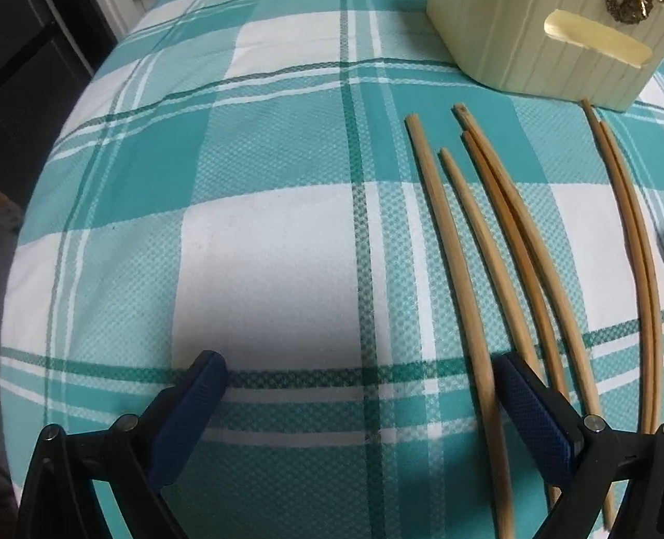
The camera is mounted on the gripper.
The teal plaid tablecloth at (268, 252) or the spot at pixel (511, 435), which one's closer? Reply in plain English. The spot at pixel (511, 435), it seems.
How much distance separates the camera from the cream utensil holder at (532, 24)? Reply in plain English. 10.2 cm from the camera.
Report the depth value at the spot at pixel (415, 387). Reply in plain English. I'd say 10.5 cm.
